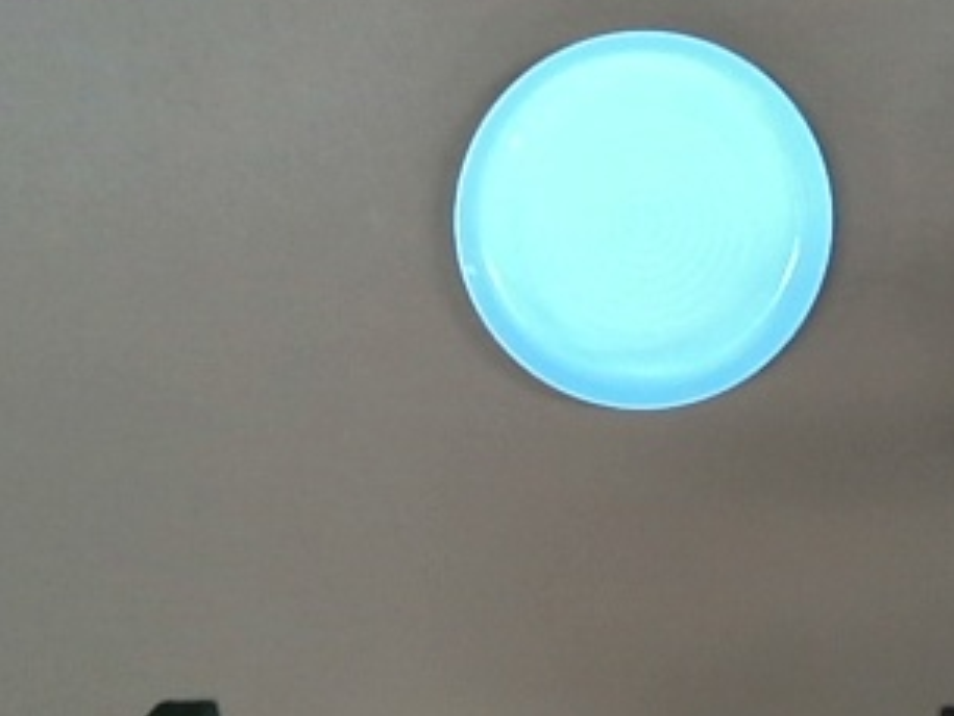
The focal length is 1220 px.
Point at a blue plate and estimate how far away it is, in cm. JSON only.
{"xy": [645, 217], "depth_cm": 60.9}
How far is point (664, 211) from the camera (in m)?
0.61
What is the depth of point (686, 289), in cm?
61.4
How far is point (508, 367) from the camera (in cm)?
62.0
